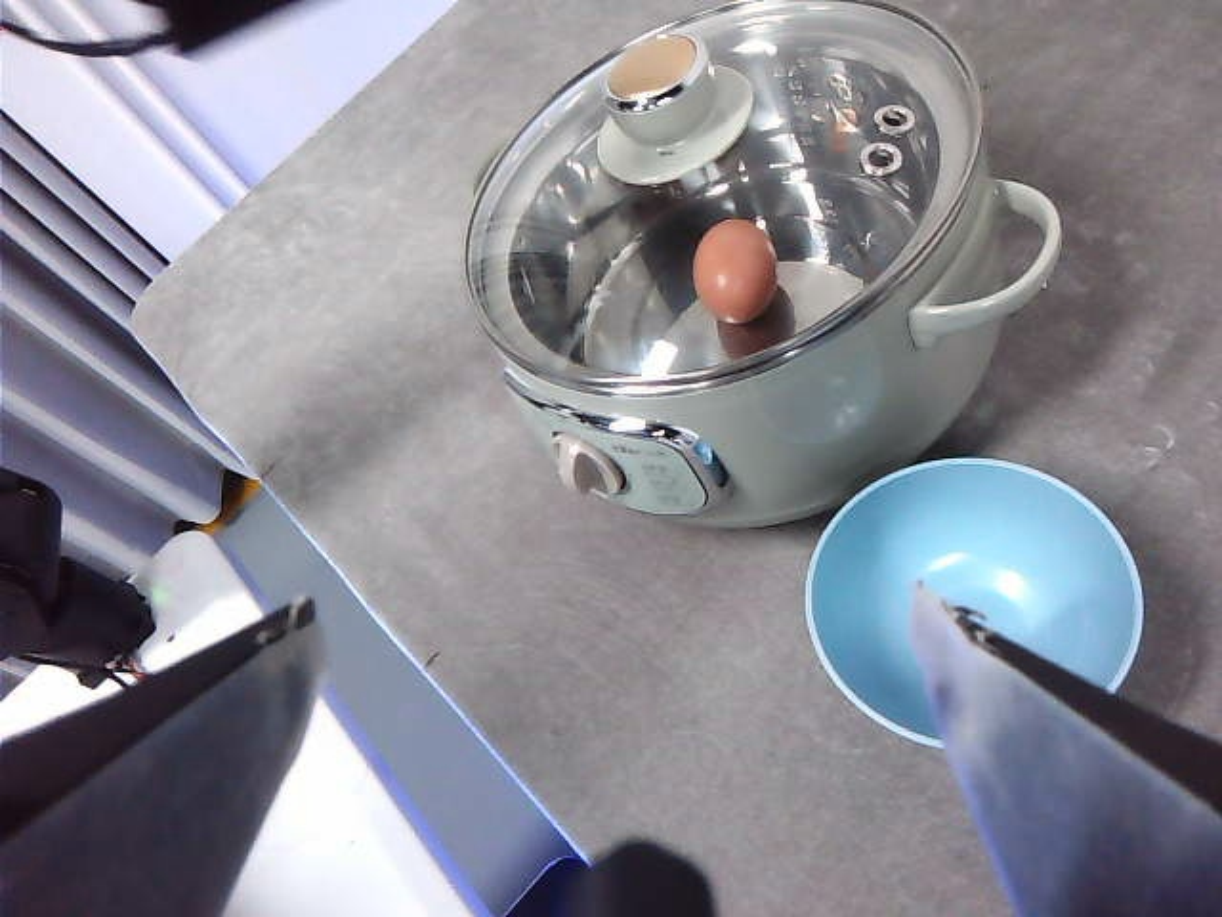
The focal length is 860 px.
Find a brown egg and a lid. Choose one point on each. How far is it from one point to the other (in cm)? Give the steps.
Brown egg: pixel (736, 256), depth: about 41.8 cm
Lid: pixel (821, 123), depth: about 42.9 cm
Gap in the image plane: about 8.1 cm
Depth gap = 42.9 - 41.8 = 1.1 cm
Total distance = sqrt(gap in the image plane^2 + depth gap^2) = sqrt(8.1^2 + 1.1^2) = 8.2 cm
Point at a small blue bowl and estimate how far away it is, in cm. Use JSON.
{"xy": [999, 535], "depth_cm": 37.4}
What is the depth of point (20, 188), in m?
1.230
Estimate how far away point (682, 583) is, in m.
0.444
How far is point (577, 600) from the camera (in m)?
0.461
